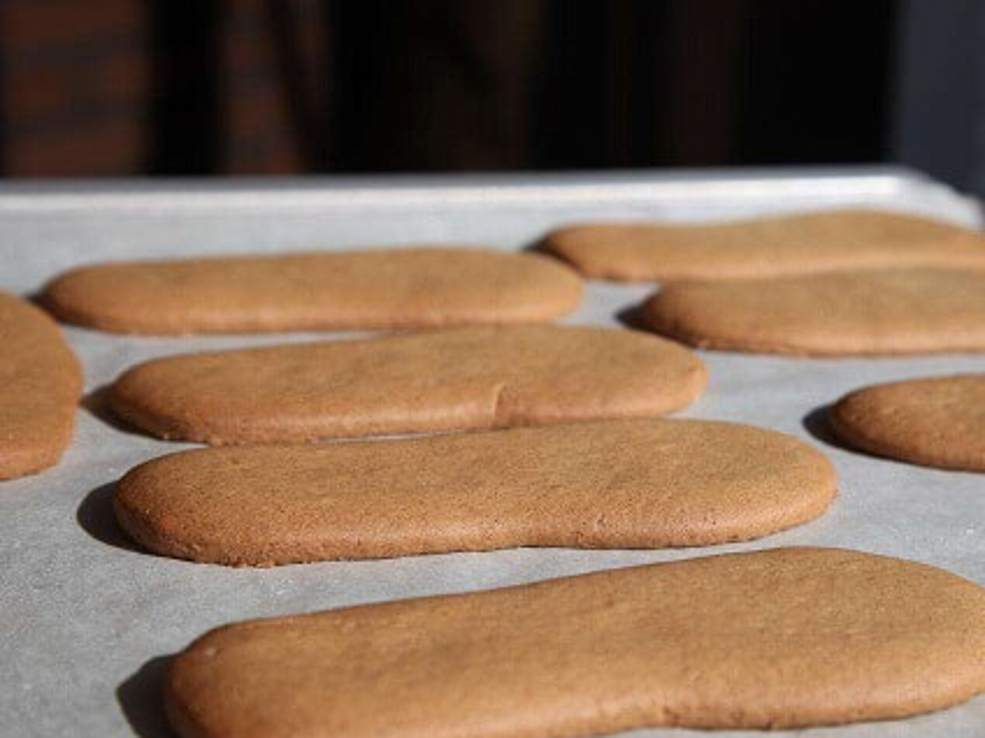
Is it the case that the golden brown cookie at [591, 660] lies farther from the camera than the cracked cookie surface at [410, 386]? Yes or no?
No

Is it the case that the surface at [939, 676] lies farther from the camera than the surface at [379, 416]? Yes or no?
No

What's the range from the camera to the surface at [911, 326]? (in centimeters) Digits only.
46.0

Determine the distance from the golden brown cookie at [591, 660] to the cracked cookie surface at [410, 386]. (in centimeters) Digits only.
10.2

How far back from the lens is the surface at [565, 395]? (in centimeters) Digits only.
41.1

